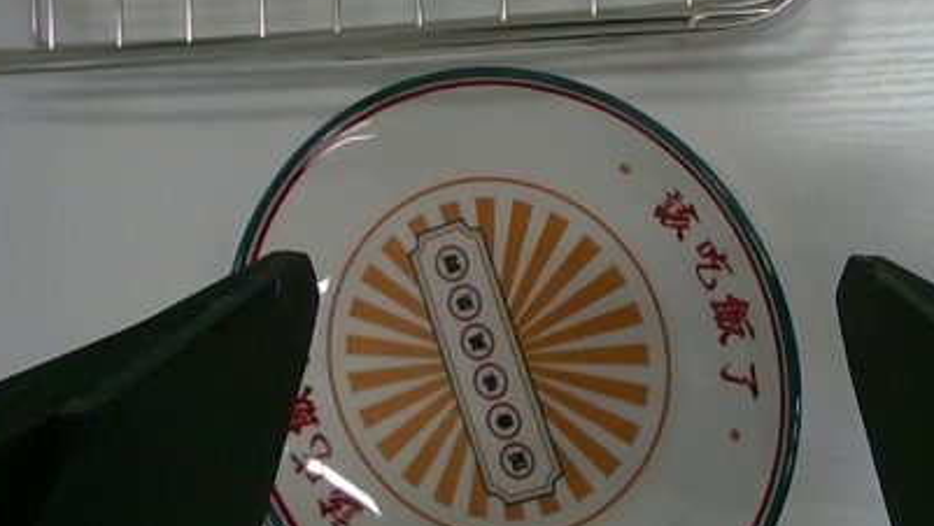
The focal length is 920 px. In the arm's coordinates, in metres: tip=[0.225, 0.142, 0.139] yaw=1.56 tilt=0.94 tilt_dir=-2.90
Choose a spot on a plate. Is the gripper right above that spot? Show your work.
Plate: pixel (522, 375)
Spot straight below the gripper: (713, 229)
Gap right in the image ~ -0.067 m
Gap up in the image ~ -0.051 m
Image right, in the arm's axes = (cos(yaw), sin(yaw)) = (cos(1.56), sin(1.56)) = (0.011, 1.000)
Image up, in the arm's axes = (-sin(yaw), cos(yaw)) = (-1.000, 0.011)
Move = gap right * image right + gap up * image up = -0.067 * (0.011, 1.000) + (-0.051) * (-1.000, 0.011) = (0.050, -0.068) m
Target = tip + move = (0.225, 0.142) + (0.050, -0.068) = (0.275, 0.074) m
Distance to move = sqrt(0.050**2 + (-0.068)**2) = 0.084 m
Lined up (within 0.02 m)? 0.084 >= 0.02, so no
